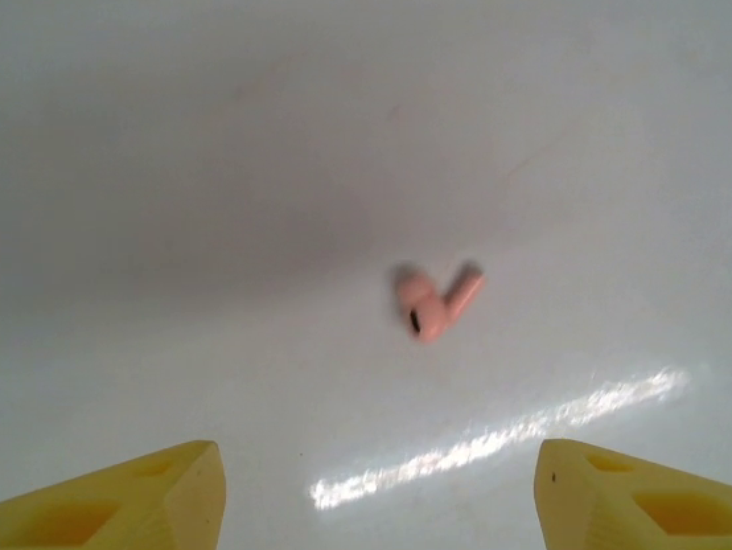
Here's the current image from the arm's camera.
From where this photo was taken, how far away is the surface at column 258, row 369? No need to be exact.

178 millimeters.

How far away does the small salmon-pink plastic earbud seen at column 438, row 303 sit from the point where this was shot? No need to be exact.

175 millimeters.

How far away does the surface at column 5, row 189 sit from the point where this was shot? No need to be exact.

166 millimeters.

Depth reading at the surface at column 126, row 155? No need to be exact.

168 millimeters.

depth from camera for the surface at column 17, row 307
No need to be exact.

170 millimeters.

